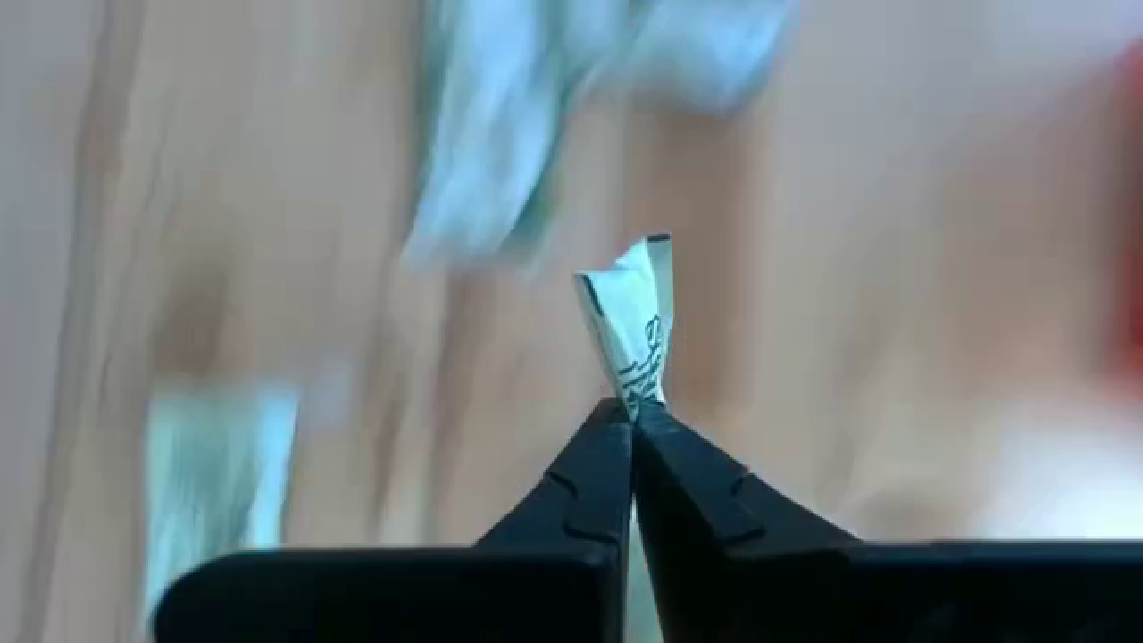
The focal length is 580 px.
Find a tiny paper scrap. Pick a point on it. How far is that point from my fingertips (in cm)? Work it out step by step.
Where the fingertips would meet: pixel (635, 422), depth ≈ 10.9 cm
Tiny paper scrap: pixel (220, 427), depth ≈ 15.2 cm
Ahead = object depth − fingertip depth = 15.2 − 10.9 = 4.3 cm
Right of the fingertips ≈ -10.5 cm
Down from the fingertips ≈ 0.9 cm
Total distance = √(ahead² + right² + down²) = √(4.3² + (-10.5)² + 0.9²) = 11.4 cm
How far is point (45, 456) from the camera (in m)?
0.146
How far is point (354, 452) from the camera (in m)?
0.157
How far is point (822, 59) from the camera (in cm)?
18.6
